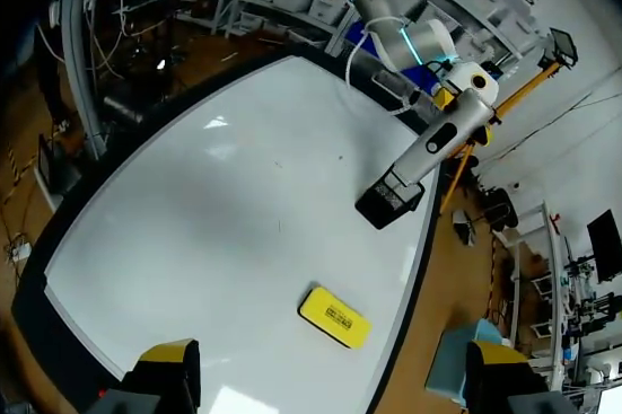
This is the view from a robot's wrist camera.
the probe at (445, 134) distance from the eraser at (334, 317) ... 300 mm
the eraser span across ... 53 mm
